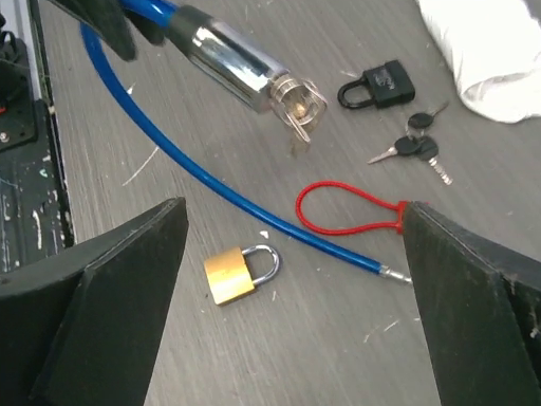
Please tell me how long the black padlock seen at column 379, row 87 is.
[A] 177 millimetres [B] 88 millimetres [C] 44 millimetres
B
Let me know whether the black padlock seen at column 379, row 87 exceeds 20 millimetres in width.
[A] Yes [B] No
A
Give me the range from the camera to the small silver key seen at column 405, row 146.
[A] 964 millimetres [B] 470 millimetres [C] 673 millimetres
B
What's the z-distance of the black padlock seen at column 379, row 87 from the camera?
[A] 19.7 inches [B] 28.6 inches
A
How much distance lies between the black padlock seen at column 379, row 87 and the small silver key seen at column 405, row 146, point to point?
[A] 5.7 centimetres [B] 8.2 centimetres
B
